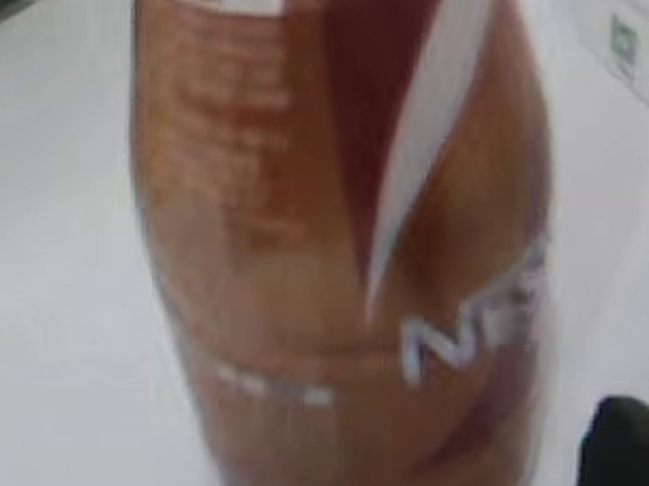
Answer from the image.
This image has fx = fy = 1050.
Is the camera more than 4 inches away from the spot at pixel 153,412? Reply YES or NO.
YES

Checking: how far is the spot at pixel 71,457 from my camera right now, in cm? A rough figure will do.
About 19 centimeters

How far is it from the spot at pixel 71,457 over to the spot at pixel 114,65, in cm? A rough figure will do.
About 13 centimeters

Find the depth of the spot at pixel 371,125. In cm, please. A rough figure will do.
About 10 centimeters

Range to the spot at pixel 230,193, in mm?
About 111 millimeters

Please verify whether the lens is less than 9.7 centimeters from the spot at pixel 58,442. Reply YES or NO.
NO

